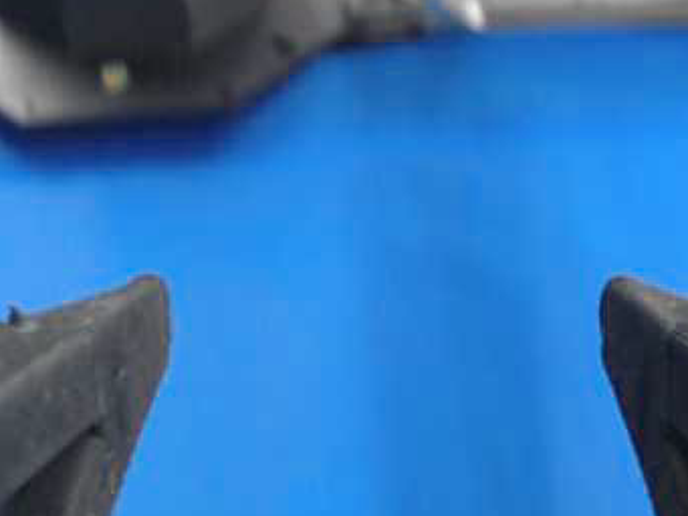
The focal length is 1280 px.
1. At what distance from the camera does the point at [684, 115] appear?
~54.3 centimeters.
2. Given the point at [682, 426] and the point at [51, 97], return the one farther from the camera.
The point at [51, 97].
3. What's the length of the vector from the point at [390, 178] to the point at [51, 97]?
~13.9 centimeters.
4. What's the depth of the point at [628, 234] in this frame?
~49.6 centimeters.
